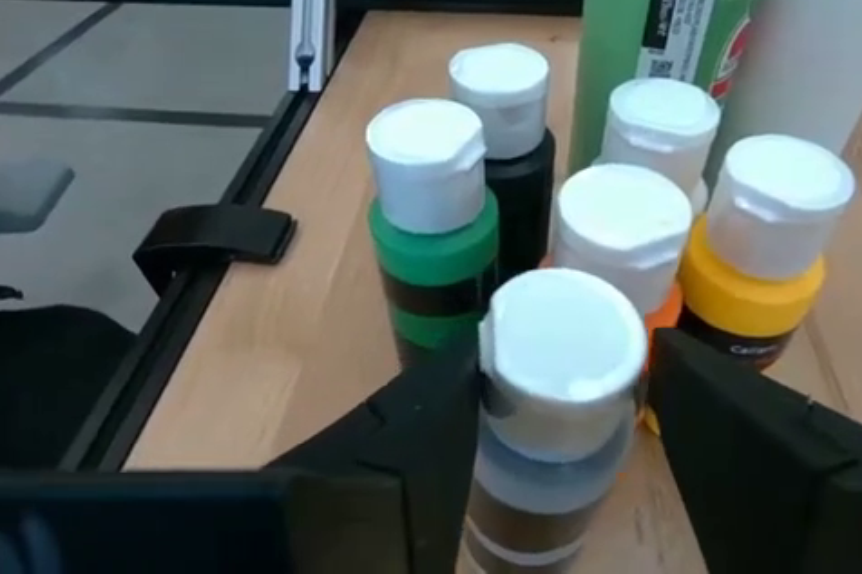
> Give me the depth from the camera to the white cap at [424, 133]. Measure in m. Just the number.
0.14
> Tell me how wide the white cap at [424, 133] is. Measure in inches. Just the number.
1
